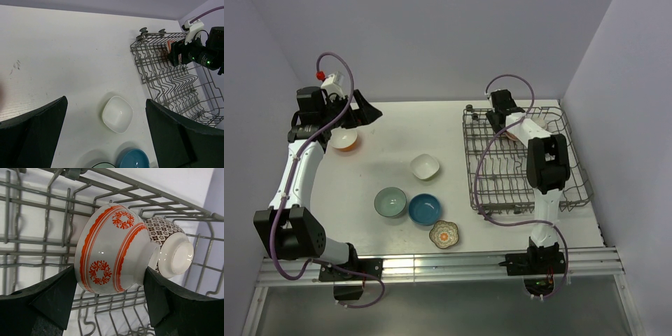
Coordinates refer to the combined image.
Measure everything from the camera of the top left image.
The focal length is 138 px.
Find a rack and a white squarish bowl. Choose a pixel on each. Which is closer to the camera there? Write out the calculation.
Rack: pixel (175, 87), depth ≈ 65.1 cm
White squarish bowl: pixel (118, 114), depth ≈ 46.1 cm
Compare the depths: 46.1 < 65.1
Answer: white squarish bowl
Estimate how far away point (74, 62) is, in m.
0.430
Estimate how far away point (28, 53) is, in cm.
36.9
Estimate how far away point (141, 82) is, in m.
0.553
